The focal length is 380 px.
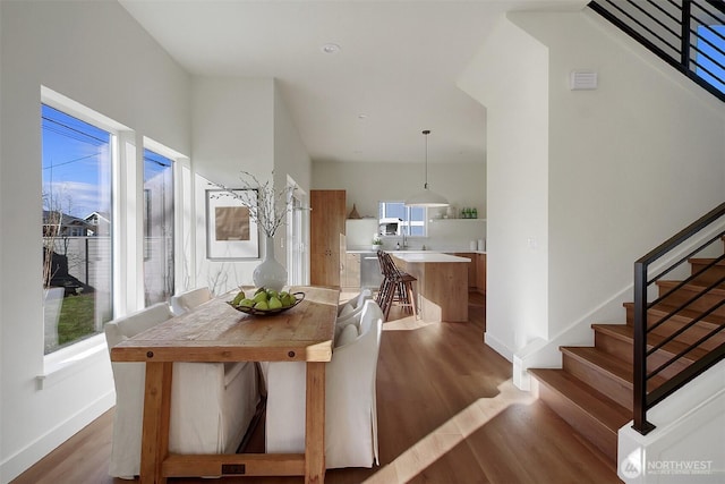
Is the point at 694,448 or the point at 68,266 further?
the point at 68,266

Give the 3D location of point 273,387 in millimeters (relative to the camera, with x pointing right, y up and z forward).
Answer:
(-455, -742, 1929)

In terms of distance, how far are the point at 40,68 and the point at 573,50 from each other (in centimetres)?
352

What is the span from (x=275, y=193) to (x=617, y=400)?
3.56 metres

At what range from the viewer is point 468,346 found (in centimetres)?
413

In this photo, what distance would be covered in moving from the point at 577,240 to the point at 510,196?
0.83 m

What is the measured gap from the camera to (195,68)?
12.6ft

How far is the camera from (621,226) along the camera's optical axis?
113 inches

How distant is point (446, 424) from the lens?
244 cm

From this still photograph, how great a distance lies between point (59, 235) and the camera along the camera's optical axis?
2412 mm

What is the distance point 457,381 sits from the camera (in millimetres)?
3145

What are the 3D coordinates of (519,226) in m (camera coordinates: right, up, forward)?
(1.41, 0.14, 3.39)

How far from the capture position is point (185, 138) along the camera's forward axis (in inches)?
154

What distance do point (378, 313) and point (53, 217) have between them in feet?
6.94

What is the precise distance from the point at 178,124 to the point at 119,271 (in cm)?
161

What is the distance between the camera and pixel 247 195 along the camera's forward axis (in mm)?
4074

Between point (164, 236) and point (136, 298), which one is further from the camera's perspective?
point (164, 236)

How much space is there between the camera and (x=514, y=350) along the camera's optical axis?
3498 mm

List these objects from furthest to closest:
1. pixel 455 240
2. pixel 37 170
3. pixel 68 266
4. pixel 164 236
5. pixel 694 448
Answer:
pixel 455 240 → pixel 164 236 → pixel 68 266 → pixel 37 170 → pixel 694 448

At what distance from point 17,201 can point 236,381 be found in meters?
1.47

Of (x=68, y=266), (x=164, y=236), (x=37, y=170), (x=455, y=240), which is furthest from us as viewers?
(x=455, y=240)

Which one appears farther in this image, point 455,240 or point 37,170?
point 455,240

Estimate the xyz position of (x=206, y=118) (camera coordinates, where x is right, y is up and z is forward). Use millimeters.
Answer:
(-1674, 1327, 4051)
